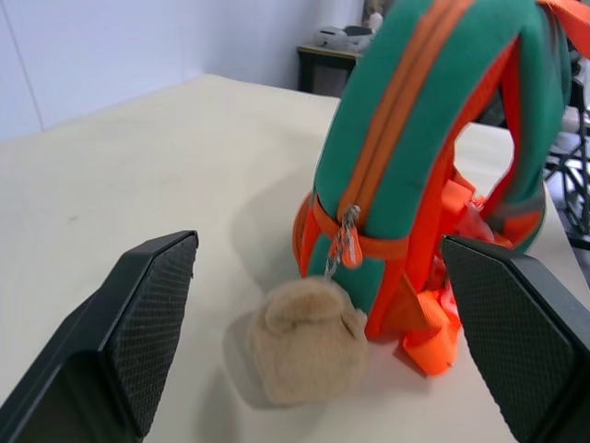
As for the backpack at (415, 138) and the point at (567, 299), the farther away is the backpack at (415, 138).
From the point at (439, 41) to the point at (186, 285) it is 13.2 cm.
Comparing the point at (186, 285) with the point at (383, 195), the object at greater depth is the point at (383, 195).
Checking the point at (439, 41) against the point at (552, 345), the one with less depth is the point at (552, 345).
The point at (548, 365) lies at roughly 6.1 cm from the camera.
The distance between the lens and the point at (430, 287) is 22.6 cm.
